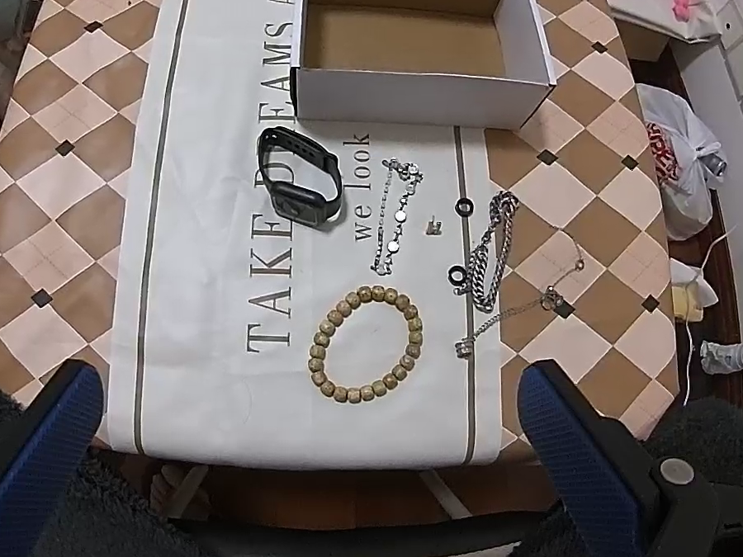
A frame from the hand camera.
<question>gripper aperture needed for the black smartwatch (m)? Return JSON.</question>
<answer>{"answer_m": 0.056}</answer>
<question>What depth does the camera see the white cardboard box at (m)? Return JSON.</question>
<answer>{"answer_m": 0.402}</answer>
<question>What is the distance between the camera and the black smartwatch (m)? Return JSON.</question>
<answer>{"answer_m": 0.333}</answer>
